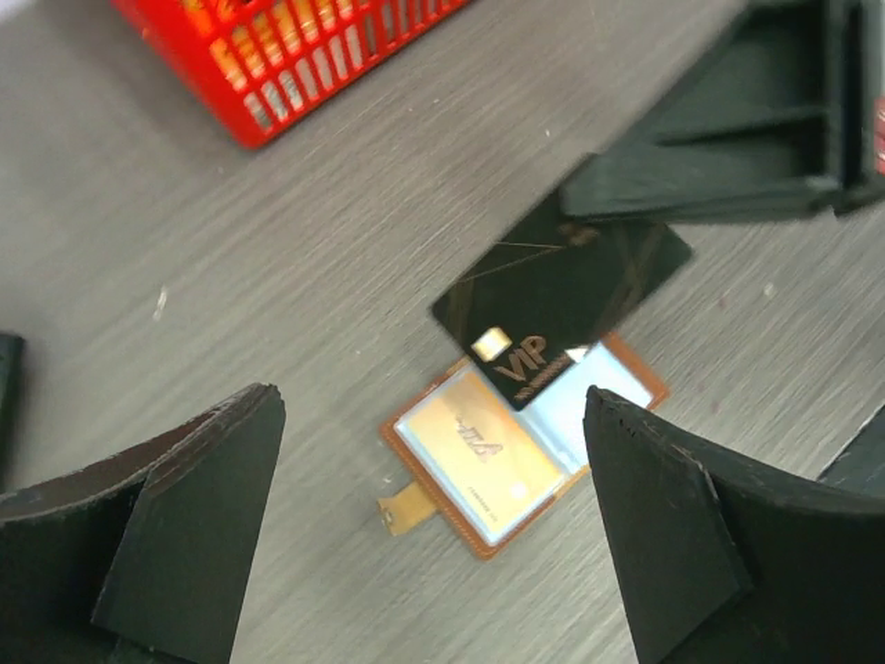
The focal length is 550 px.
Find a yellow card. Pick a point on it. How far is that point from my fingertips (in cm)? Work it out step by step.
Where the fingertips would meet: pixel (431, 401), depth ~ 14.9 cm
Yellow card: pixel (465, 428), depth ~ 33.4 cm
Forward = object depth - fingertip depth = 33.4 - 14.9 = 18.5 cm
Right of the fingertips ~ 1.6 cm
Down from the fingertips ~ 3.9 cm
Distance = sqrt(forward**2 + right**2 + down**2) = sqrt(18.5**2 + 1.6**2 + 3.9**2) = 19.0 cm
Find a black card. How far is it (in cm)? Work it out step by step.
Position in the image: (557, 282)
Edges: (471, 358), (625, 221)
Apparent size = sqrt((625 - 471)**2 + (358 - 221)**2) = 206 px
Actual size ~ 7.4 cm
Distance = focal length * actual size / apparent size = 550 * 7.4 / 206 = 19.8 cm
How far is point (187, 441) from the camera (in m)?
0.103
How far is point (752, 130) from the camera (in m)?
0.162
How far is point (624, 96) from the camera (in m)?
0.413
